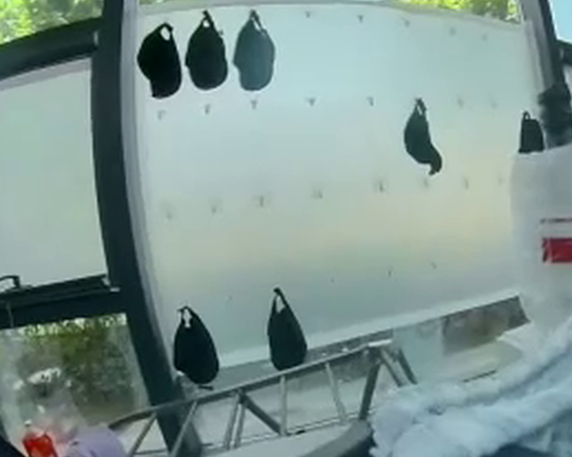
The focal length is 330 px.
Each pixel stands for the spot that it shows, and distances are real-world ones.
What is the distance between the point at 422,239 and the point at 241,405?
2.734 feet

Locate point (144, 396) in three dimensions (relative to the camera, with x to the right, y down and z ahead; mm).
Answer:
(-516, 565, 1088)

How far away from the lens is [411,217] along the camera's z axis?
1.141 metres

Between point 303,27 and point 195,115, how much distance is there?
481 millimetres

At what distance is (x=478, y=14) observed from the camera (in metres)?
1.133

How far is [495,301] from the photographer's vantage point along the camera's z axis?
3.837 feet

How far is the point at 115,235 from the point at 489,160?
134.7cm

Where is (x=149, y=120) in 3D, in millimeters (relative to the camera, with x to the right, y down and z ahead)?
(-456, -353, 1096)

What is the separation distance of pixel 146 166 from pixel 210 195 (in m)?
0.232

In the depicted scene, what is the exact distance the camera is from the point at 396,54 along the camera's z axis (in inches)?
44.12

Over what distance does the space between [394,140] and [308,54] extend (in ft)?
1.404

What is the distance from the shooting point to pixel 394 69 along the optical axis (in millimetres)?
1122

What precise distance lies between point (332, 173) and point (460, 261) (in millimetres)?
604

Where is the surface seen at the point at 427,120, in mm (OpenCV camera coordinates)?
(506, -416, 1131)

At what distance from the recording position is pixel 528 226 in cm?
61.7

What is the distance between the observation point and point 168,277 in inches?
43.93

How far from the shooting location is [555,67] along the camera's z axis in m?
1.054

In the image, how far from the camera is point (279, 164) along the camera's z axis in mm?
1119
